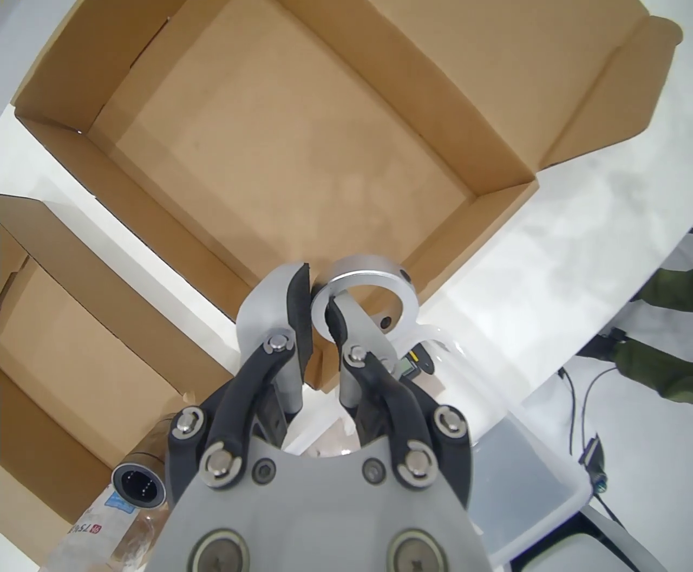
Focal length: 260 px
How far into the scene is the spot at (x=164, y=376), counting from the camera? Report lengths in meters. 0.195 m
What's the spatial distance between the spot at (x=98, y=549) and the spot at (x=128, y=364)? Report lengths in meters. 0.155 m
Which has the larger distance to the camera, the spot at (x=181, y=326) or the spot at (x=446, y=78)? the spot at (x=181, y=326)
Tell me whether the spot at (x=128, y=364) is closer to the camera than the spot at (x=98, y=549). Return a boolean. false
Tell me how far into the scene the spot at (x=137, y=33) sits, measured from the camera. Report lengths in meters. 0.194 m
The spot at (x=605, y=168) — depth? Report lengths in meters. 0.223 m
